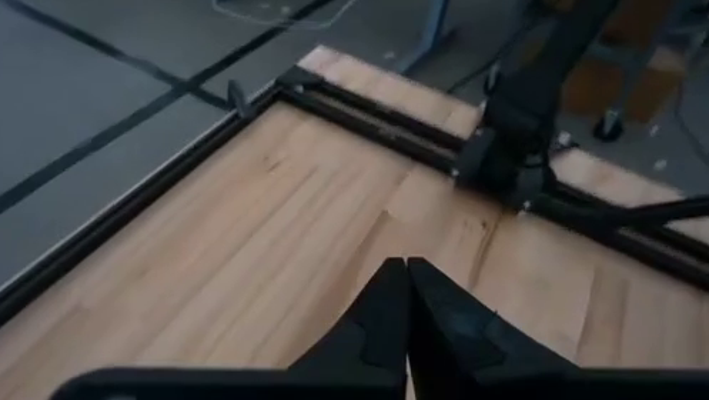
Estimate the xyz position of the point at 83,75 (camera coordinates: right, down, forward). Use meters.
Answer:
(-1.243, -0.573, 2.148)

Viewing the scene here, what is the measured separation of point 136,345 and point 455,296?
1.519 ft

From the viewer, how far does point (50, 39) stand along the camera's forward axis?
231.1 cm

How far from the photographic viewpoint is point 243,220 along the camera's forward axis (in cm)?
58.5

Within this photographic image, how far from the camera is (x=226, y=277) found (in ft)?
1.73

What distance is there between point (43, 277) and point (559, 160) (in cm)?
71.5

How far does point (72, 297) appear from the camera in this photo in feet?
1.60

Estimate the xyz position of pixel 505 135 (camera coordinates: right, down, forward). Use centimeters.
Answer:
(19.7, -8.4, 59.6)

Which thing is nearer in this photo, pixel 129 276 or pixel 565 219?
pixel 129 276

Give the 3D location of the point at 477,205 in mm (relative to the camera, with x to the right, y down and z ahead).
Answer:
(174, 7, 650)

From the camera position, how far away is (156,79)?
2.18 meters

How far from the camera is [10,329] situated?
0.46 metres

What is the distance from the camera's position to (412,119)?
751mm

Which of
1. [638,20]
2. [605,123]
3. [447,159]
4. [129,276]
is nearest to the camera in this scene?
[129,276]

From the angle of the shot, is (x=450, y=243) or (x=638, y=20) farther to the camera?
(x=638, y=20)

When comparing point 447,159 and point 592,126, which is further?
point 592,126

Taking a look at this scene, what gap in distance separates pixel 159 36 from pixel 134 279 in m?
2.27

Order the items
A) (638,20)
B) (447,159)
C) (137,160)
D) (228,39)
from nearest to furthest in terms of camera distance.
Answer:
(447,159), (137,160), (638,20), (228,39)

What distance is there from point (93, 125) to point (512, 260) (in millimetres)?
1893

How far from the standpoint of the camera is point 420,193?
2.144ft

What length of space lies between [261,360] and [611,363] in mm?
384

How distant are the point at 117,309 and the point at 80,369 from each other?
0.07 metres

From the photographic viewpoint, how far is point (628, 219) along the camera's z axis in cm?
59.3
